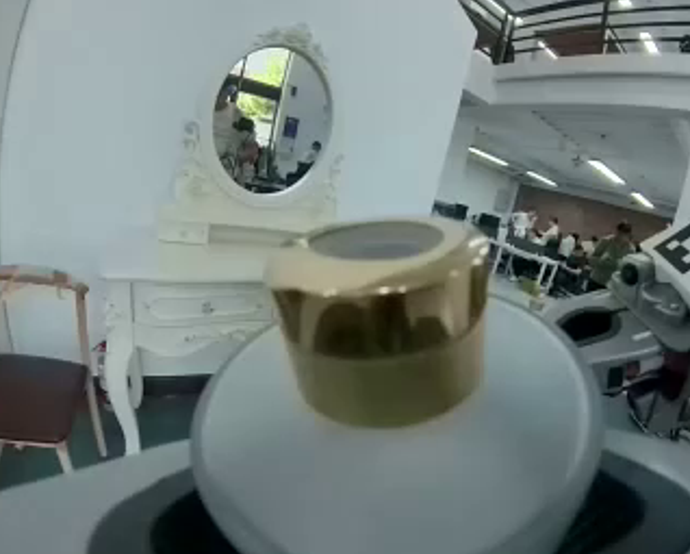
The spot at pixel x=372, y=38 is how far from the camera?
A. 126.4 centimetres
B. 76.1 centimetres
A. 126.4 centimetres
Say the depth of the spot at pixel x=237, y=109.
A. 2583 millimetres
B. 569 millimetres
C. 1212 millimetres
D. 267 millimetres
C. 1212 millimetres
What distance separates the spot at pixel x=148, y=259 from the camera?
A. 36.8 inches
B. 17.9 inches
A. 36.8 inches
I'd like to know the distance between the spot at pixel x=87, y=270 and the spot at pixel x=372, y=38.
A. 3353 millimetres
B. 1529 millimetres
B. 1529 millimetres
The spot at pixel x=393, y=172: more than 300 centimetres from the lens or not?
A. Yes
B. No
B. No
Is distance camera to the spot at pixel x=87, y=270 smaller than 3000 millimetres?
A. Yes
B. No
A. Yes
